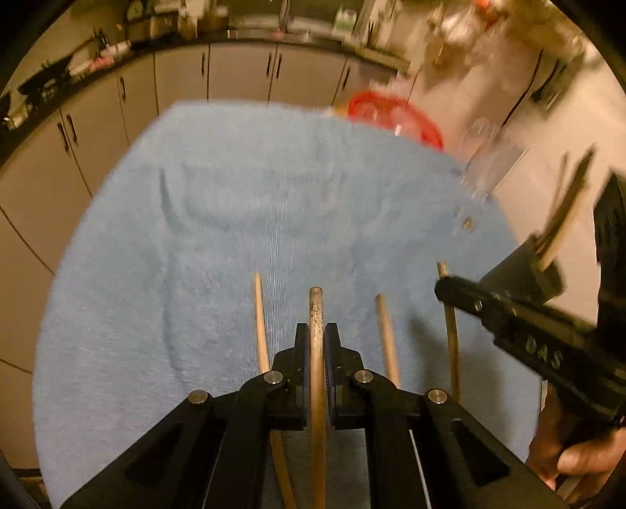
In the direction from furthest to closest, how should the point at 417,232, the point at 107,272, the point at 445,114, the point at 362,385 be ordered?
the point at 445,114 → the point at 417,232 → the point at 107,272 → the point at 362,385

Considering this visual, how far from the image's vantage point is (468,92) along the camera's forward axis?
524 mm

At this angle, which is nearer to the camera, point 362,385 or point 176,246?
point 362,385

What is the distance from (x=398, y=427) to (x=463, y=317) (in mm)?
218

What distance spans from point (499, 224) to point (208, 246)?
494 millimetres

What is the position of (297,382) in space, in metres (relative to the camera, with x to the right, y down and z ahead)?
(-0.005, 0.040, 0.076)

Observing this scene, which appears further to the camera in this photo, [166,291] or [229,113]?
[229,113]

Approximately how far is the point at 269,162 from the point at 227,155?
54mm

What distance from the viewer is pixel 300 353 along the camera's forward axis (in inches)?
3.64

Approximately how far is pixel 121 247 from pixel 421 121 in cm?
88.9

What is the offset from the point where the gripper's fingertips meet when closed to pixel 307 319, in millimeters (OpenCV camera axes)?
(-3, 5, 50)

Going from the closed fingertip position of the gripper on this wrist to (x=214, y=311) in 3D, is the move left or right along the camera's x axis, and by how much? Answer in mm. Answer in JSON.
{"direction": "left", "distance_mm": 73}

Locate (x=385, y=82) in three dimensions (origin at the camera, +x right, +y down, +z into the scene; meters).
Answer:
(0.389, -0.984, 0.952)

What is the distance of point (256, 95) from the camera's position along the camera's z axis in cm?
103.3

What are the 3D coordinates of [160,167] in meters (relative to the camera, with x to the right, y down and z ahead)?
(-0.182, -0.120, 0.227)

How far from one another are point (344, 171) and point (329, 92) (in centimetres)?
109.9

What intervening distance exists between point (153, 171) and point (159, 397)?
24.1cm

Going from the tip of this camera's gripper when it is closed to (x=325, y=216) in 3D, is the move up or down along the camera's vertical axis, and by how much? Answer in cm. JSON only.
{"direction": "up", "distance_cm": 8.7}

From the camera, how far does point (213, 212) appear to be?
0.695ft

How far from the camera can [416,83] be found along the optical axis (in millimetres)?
815

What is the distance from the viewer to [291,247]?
0.212 meters

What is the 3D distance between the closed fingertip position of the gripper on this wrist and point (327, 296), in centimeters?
6.7

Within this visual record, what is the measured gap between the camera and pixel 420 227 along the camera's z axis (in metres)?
0.273

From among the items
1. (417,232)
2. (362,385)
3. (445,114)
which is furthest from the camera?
(445,114)

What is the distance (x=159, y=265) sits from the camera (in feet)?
0.563

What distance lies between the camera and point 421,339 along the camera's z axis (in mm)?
195
